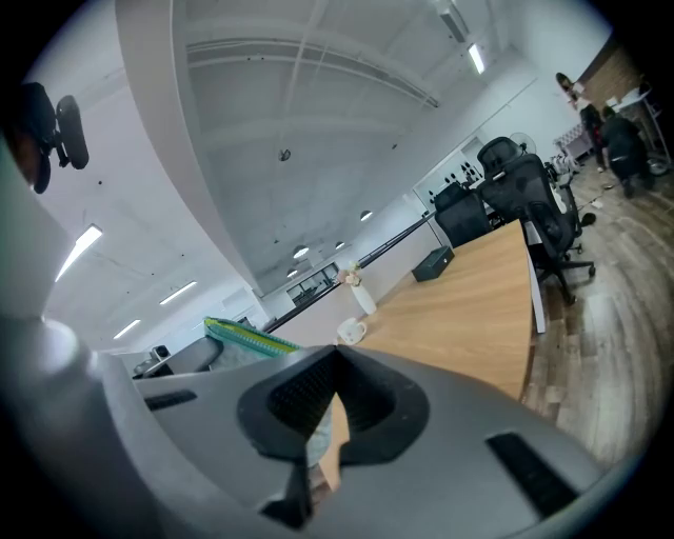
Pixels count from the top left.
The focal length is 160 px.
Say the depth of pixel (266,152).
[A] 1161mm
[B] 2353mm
B

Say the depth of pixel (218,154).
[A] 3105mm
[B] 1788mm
B

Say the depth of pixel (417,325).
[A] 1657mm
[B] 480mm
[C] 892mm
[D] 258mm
B

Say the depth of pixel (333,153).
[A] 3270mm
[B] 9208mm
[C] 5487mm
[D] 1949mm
A

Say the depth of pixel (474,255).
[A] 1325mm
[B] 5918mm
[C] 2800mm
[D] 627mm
D

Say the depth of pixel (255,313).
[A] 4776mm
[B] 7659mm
A

